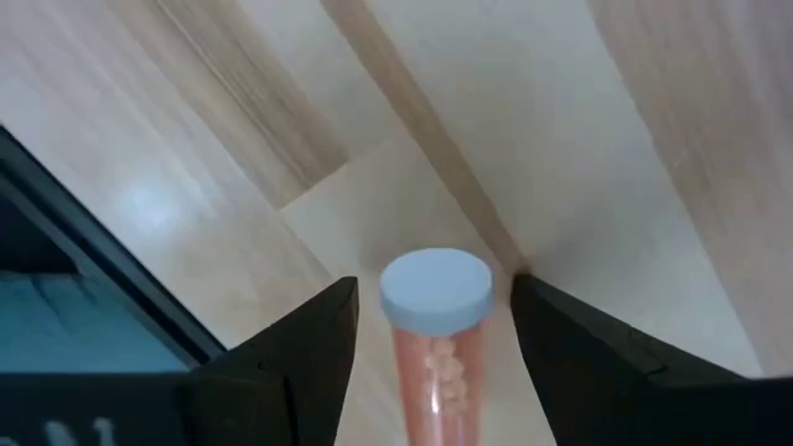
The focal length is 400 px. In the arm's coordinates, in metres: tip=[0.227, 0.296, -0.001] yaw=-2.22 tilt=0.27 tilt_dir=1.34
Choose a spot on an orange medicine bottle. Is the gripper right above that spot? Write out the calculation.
Orange medicine bottle: pixel (433, 359)
Where the gripper would land: (441, 294)
Offset right in the image ≈ 0.002 m
Offset up in the image ≈ -0.003 m
Image right, in the arm's axes = (cos(yaw), sin(yaw)) = (cos(-2.22), sin(-2.22)) = (-0.605, -0.797)
Image up, in the arm's axes = (-sin(yaw), cos(yaw)) = (0.797, -0.605)
Move = offset right × image right + offset up × image up = 0.002 × (-0.605, -0.797) + (-0.003) × (0.797, -0.605) = (-0.004, 0.000) m
Target = tip + move = (0.227, 0.296) + (-0.004, 0.000) = (0.223, 0.296) m
Length of the move = √((-0.004)² + 0.000²) = 0.004 m
Lined up (within 0.02 m)? 0.004 < 0.02, so yes
